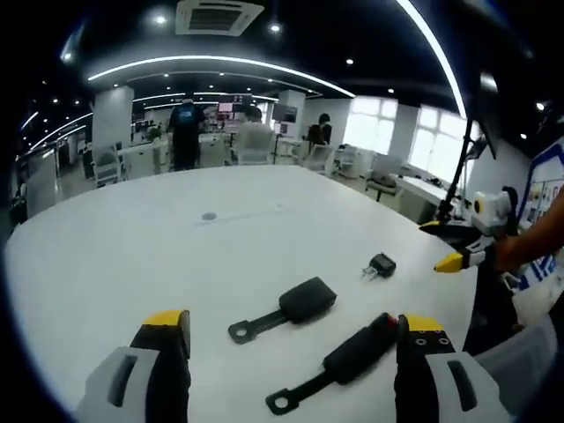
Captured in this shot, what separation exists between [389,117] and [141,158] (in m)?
6.18

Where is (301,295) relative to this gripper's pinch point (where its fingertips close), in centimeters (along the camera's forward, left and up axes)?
(14.0, -1.3, -3.8)

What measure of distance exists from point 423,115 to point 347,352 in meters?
5.95

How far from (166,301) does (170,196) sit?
452 millimetres

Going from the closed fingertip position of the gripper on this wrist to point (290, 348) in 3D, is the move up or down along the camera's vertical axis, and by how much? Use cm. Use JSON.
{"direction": "down", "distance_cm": 9.6}

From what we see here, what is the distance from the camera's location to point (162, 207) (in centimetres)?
47.4

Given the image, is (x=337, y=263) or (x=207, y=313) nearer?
(x=207, y=313)

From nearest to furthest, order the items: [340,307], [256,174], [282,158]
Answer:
[340,307] → [256,174] → [282,158]

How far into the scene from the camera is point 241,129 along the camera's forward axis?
2.38 metres

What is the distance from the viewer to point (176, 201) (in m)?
0.52

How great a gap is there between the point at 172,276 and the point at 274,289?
18.1 cm

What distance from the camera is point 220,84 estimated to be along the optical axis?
4.64 metres

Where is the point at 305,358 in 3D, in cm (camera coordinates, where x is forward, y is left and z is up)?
(19.3, -1.9, -16.3)

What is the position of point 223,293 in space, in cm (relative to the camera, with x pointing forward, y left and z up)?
(26.5, 10.4, -10.3)

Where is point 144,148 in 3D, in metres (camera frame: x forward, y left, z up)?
(2.122, 2.360, 1.282)

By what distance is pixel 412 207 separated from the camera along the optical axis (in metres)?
2.42

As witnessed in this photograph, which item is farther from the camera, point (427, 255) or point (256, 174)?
point (256, 174)

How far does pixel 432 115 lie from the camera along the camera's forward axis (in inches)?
130.18

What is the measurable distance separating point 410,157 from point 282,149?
3.59 metres

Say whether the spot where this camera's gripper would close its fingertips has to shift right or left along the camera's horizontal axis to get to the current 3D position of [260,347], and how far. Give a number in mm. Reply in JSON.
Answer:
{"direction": "left", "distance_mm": 41}

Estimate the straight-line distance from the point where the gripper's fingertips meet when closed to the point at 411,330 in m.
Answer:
0.07

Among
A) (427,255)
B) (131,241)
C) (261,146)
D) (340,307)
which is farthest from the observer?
(261,146)

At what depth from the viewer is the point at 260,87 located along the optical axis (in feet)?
17.69

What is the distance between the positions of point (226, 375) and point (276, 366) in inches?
2.43

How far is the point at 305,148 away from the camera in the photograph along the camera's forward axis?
10.336 feet

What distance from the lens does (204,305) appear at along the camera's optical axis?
0.780ft

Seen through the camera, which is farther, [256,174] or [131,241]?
[256,174]
